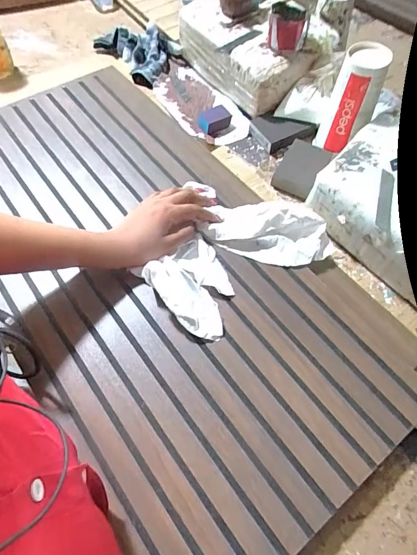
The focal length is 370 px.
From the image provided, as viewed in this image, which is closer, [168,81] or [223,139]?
[223,139]

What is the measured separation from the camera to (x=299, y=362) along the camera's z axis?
453mm

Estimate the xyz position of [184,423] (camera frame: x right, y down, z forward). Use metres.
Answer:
(-0.026, 0.161, 0.410)

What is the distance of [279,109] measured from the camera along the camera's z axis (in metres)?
0.681

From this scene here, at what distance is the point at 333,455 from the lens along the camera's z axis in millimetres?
402

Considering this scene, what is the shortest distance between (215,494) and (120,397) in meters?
0.142

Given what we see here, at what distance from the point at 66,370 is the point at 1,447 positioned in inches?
7.90

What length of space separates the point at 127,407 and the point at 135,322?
0.102 metres

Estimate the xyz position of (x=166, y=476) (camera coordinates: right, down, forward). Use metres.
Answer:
(-0.043, 0.205, 0.383)

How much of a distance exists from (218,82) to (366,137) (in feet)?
1.174

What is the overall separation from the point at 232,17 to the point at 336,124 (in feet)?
1.019

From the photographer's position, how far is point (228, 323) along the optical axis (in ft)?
1.539

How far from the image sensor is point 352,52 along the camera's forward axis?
541 millimetres

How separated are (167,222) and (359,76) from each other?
340 millimetres

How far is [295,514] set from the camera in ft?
1.215

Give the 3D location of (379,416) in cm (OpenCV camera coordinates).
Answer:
(19.3, 15.7, 42.3)

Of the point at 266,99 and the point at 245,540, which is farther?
the point at 266,99

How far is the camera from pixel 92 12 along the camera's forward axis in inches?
37.39

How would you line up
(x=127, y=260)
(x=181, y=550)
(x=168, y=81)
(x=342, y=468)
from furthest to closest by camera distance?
(x=168, y=81), (x=127, y=260), (x=342, y=468), (x=181, y=550)

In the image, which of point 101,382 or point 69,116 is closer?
point 101,382

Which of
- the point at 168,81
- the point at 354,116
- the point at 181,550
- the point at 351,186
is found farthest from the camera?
the point at 168,81

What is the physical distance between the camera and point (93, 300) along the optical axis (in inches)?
18.77

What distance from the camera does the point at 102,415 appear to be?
40.9 cm
